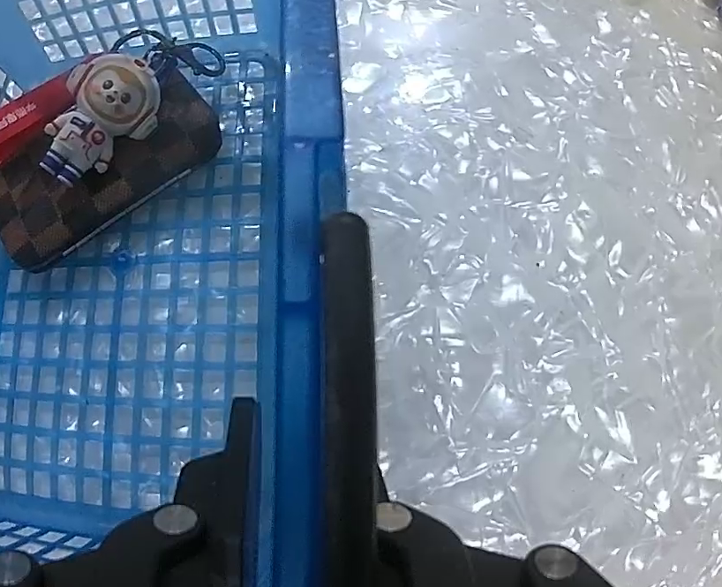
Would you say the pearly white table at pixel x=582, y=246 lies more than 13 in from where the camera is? No
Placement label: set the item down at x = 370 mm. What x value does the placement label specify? The placement label specifies an x value of 370 mm.
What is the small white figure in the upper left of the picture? It is a charm shaped like a character in an astronaut suit.
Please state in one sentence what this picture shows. A black gripper is positioned around the side of a blue plastic basket that holds a brown checkered case with an astronaut figurine charm, on a shiny white surface.
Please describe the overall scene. A blue plastic basket with a grid-patterned base occupies the left side of the view, and the right side is an empty white surface with a shiny, pearly pattern. Inside the basket lies a brown checkered case with an astronaut charm, a red strap and a dark cord. The black fingers of a gripper extend from the bottom edge, one on either side of the basket's wall.
